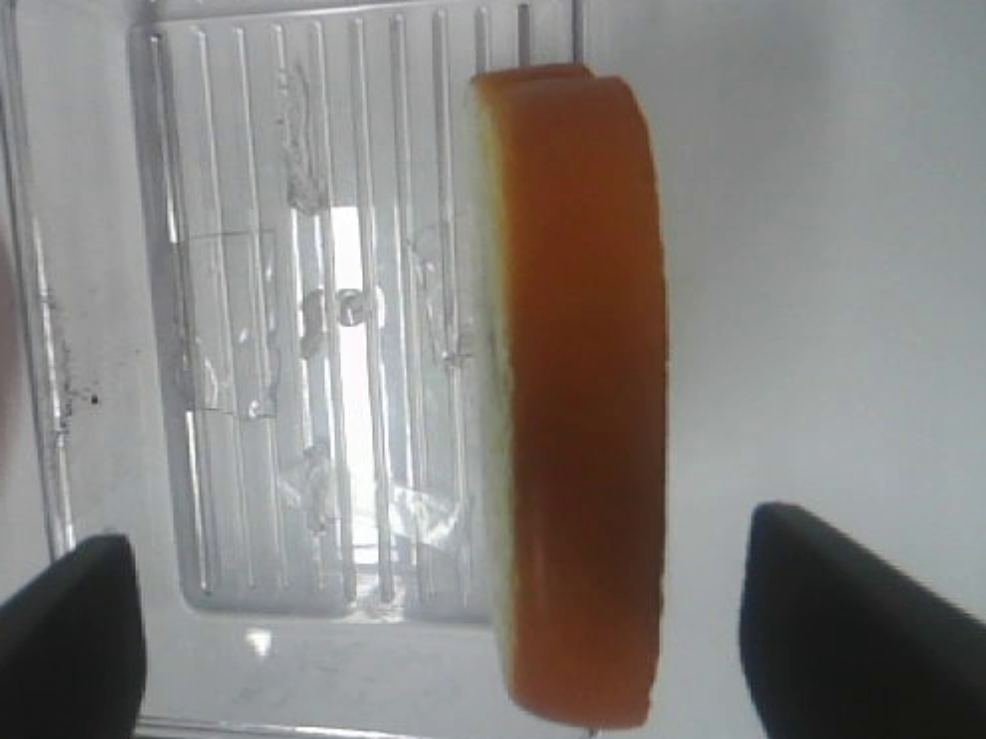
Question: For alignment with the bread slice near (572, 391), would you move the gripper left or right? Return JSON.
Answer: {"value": "right"}

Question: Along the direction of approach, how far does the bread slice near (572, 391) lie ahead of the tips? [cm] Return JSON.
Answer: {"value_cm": 0.5}

